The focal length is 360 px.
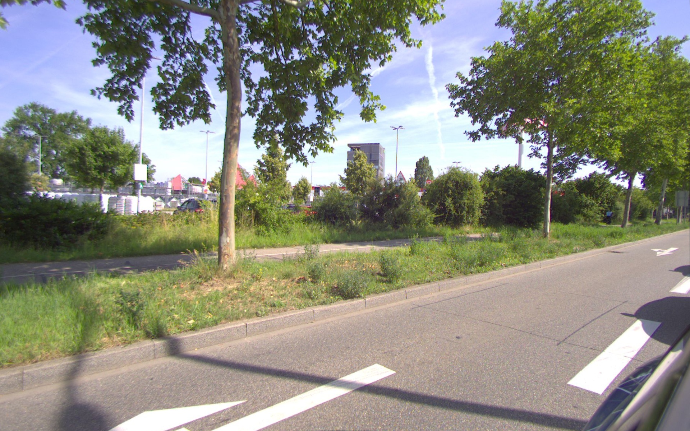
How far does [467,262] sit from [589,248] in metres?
8.13

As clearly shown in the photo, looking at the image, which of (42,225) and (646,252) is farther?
(646,252)

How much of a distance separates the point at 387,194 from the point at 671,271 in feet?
40.2

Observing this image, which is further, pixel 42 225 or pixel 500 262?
pixel 42 225

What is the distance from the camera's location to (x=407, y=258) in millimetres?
8732

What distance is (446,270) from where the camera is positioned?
7.82m

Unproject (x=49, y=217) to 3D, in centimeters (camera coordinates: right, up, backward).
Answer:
(-826, -18, -1014)

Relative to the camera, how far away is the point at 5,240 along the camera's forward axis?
977 cm

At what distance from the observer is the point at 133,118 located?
7549 millimetres

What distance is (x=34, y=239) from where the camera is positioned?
33.0 feet

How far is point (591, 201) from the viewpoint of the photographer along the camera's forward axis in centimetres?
4354

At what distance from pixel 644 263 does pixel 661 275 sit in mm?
2335

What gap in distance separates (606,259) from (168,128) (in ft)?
45.1

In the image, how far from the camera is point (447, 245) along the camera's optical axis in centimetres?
1170

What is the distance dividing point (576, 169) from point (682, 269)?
20281 millimetres

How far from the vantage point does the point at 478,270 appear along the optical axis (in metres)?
8.12

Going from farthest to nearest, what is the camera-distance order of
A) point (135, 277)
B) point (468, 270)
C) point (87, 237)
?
point (87, 237), point (468, 270), point (135, 277)

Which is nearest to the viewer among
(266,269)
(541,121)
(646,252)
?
(266,269)

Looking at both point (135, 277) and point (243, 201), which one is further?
point (243, 201)

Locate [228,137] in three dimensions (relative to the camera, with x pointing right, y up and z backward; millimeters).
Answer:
(-1842, 1166, -5873)

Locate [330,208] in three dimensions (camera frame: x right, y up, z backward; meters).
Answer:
(-0.47, 0.13, -17.46)

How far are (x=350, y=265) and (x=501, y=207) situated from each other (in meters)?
22.6

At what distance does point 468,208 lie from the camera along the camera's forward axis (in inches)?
891
